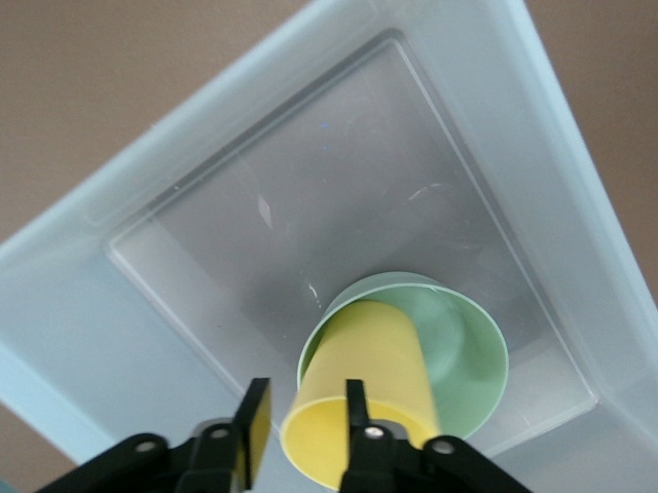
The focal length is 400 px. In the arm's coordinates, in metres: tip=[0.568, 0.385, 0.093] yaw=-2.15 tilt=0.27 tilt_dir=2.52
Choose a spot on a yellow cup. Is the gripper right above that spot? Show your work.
Yellow cup: pixel (368, 343)
Spot straight below the gripper: (313, 329)
Error right in the picture ≈ 0.029 m
Error up in the picture ≈ 0.001 m
Picture right, in the arm's axes = (cos(yaw), sin(yaw)) = (cos(-2.15), sin(-2.15)) = (-0.547, -0.837)
Picture up, in the arm's axes = (-sin(yaw), cos(yaw)) = (0.837, -0.547)
Move = error right · picture right + error up · picture up = 0.029 · (-0.547, -0.837) + 0.001 · (0.837, -0.547) = (-0.015, -0.025) m
Target = tip + move = (0.568, 0.385) + (-0.015, -0.025) = (0.553, 0.360) m
Length of the move = √((-0.015)² + (-0.025)²) = 0.029 m
Lined up (within 0.02 m)? 0.029 ≥ 0.02, so no
